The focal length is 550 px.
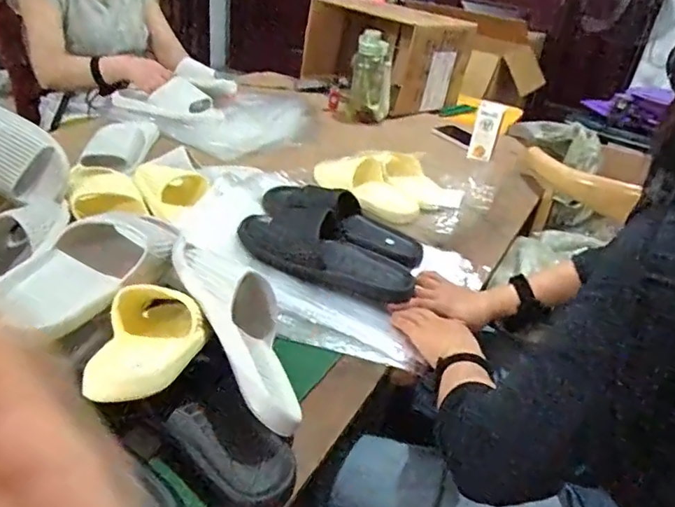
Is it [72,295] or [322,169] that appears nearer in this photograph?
[72,295]

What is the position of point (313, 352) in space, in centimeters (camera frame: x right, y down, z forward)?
(-3.0, 12.4, 68.1)

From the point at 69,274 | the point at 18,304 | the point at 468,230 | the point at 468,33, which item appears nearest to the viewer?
the point at 18,304

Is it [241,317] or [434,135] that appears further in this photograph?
[434,135]

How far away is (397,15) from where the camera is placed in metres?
1.34

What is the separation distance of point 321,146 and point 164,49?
71.3cm

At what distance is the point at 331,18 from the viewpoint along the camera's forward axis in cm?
166.7

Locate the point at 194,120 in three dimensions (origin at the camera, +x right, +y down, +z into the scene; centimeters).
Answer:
(-34.7, -32.3, 132.4)

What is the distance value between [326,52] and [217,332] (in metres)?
1.36

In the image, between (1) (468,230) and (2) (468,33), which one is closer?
(1) (468,230)

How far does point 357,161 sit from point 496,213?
0.29 meters

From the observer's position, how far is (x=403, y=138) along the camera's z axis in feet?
4.49

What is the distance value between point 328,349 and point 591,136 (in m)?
0.94

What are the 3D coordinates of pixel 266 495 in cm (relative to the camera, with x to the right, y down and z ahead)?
(-6.7, 22.7, 51.0)

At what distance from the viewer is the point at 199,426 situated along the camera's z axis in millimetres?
555

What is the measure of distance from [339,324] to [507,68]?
2190 millimetres

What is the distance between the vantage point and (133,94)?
1.34m

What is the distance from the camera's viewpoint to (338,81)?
1.48 metres

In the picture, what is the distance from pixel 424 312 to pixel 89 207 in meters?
0.50

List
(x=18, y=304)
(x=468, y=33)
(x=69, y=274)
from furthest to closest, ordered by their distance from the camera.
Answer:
(x=468, y=33) → (x=69, y=274) → (x=18, y=304)

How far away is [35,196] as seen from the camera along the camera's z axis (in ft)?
2.51

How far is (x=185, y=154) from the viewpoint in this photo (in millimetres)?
1030

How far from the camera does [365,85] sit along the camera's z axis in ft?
4.61
